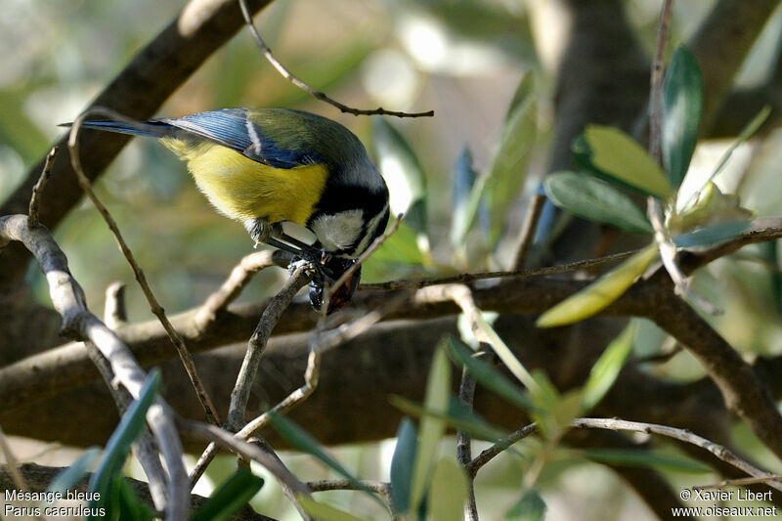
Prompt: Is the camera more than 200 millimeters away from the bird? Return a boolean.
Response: True

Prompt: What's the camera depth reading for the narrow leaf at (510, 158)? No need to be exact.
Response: The narrow leaf at (510, 158) appears at a camera distance of 413 millimeters.

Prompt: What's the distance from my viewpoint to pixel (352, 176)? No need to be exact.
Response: Pixel (352, 176) sits 460 millimeters from the camera.

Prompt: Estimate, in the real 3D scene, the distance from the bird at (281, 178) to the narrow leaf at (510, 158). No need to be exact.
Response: As the crow flies, the bird at (281, 178) to the narrow leaf at (510, 158) is 91 millimeters.

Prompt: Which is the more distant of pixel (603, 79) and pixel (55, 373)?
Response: Between pixel (603, 79) and pixel (55, 373), the object deeper in the scene is pixel (603, 79).

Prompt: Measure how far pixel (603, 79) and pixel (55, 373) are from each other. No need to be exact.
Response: The Euclidean distance from pixel (603, 79) to pixel (55, 373) measures 276 millimeters.

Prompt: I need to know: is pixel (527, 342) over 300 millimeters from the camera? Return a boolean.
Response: True

